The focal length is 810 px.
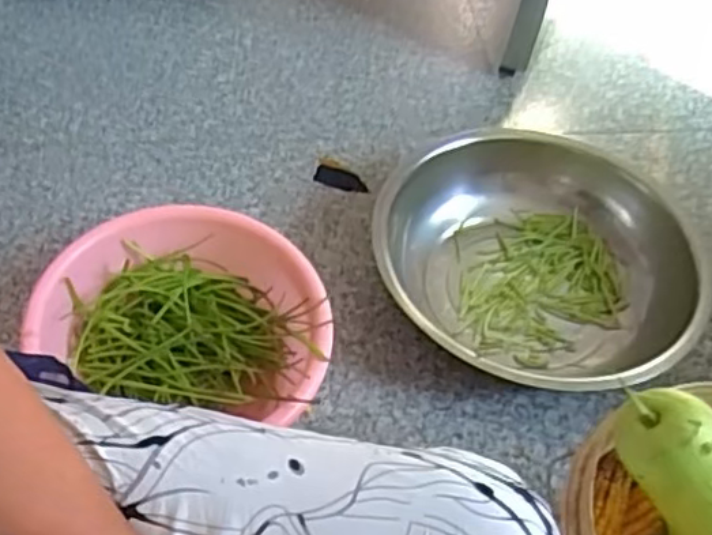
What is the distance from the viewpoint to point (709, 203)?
120.7cm

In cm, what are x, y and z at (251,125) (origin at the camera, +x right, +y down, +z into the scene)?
(-15.6, -20.6, 117.2)

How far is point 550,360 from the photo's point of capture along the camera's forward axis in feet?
3.295

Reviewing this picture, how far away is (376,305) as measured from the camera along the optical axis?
1014 millimetres

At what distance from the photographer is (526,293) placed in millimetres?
1062

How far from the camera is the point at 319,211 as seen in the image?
43.23 inches

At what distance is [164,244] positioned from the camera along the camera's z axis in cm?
94.7

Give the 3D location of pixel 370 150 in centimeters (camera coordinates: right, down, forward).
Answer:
(1.6, -16.8, 118.1)

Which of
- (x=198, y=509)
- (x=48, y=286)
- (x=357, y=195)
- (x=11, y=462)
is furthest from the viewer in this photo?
(x=357, y=195)

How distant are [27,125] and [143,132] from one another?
0.569 feet

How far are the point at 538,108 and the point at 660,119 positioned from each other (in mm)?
178

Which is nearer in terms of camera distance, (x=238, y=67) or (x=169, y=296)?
(x=169, y=296)

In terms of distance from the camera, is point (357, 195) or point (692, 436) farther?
point (357, 195)

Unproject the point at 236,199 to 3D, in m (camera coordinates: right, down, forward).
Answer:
(-0.168, -0.094, 1.103)

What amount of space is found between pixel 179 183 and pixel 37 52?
37.0 cm

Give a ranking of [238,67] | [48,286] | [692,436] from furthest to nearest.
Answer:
[238,67]
[48,286]
[692,436]

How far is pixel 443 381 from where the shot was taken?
0.970 m

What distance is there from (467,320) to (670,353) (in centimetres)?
22.5

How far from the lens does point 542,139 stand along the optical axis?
1120 mm

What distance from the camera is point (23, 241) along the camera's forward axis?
1006 millimetres

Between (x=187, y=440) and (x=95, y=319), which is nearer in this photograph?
(x=187, y=440)

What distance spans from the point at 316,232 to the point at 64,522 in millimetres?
757

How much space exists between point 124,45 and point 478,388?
31.03 inches
